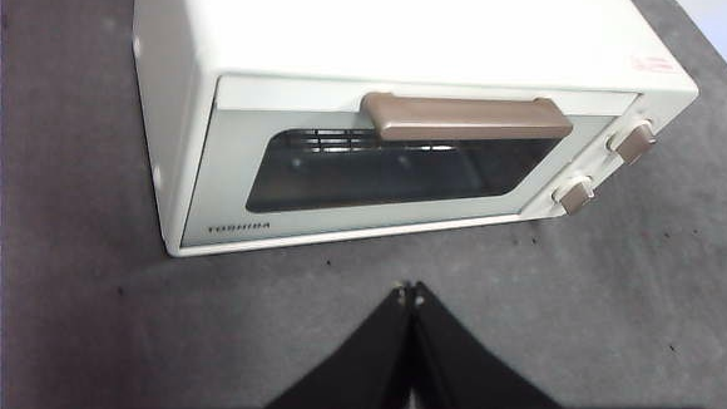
Operator: Distance the end effector must still advance to come level with the oven at (414, 72) in millimeters?
Robot: 197 millimetres along the approach axis.
Operator: Hey, is the hand aimed at the oven at (414, 72) to within about 50 millimetres? (yes/no)
Robot: Yes
